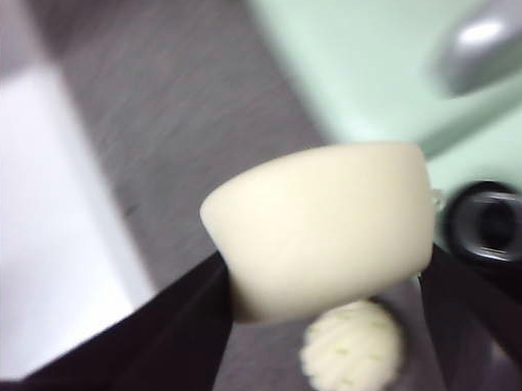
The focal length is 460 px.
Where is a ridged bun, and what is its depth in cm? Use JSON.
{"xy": [351, 346], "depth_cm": 25.0}
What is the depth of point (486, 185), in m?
0.23
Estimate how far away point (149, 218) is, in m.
0.31
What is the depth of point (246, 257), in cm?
10.1
